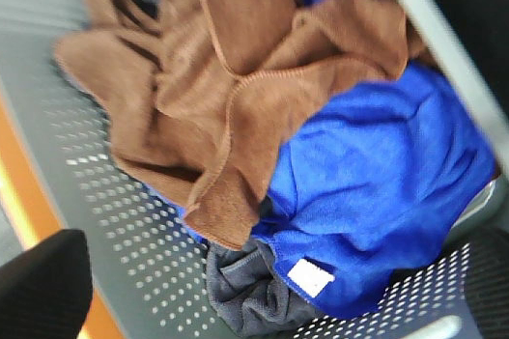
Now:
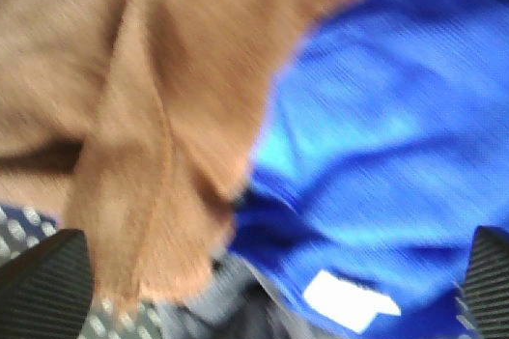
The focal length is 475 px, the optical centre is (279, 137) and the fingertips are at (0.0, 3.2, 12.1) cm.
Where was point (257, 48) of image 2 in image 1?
[276, 125]
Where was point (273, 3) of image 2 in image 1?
[286, 107]
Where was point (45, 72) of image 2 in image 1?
[187, 130]
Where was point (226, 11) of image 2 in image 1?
[265, 108]
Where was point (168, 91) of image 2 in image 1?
[237, 136]
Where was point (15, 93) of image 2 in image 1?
[171, 137]
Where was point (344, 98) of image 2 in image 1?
[319, 161]
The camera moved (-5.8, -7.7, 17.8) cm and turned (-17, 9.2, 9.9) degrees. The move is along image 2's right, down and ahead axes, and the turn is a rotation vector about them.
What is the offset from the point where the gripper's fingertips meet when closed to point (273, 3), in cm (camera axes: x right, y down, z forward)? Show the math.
Same point in image 1: (286, 107)
Lens distortion: small
Corrected for the turn = (286, 107) rotated by (17, -9.2, -9.9) degrees = (188, -36)
Shift in x = 188 − 273 = -85 px
Pixels from centre = 188 − 279 = -91 px
Depth = (focal length × move right − pixels from centre × move ahead) / shift = (475 × (-5.8) − (-91) × 17.8) / (-85) = (-2755 − (-1619.8)) / (-85) = -1135.2 / (-85) = 13.4 cm
Right of the camera = (x − centre x) × depth / focal length = (273 − 279) × 13.4 / 475 = -0.2 cm
Down from the camera = (y − centre y) × depth / focal length = (3 − 137) × 13.4 / 475 = -3.8 cm
From the fingertips = (right, down, depth) − fingertips = (-0.2, -3.8, 13.4) − (0.0, 3.2, 12.1) = (-0.2, -7.0, 1.3) cm
Between the fingers? no
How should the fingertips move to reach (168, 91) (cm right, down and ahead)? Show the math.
Same point in image 1: (237, 136)
Lens distortion: small
Corrected for the turn = (237, 136) rotated by (17, -9.2, -9.9) degrees = (142, 4)
Shift in y = 4 − 91 = -87 px
Pixels from centre = 4 − 137 = -133 px
Depth = (focal length × move down − pixels from centre × move ahead) / shift = (475 × (-7.7) − (-133) × 17.8) / (-87) = (-3657.5 − (-2367.4)) / (-87) = -1290.1 / (-87) = 14.8 cm
Right of the camera = (x − centre x) × depth / focal length = (168 − 279) × 14.8 / 475 = -3.5 cm
Down from the camera = (y − centre y) × depth / focal length = (91 − 137) × 14.8 / 475 = -1.4 cm
From the fingertips = (right, down, depth) − fingertips = (-3.5, -1.4, 14.8) − (0.0, 3.2, 12.1) = (-3.5, -4.6, 2.7) cm
Between the fingers? no
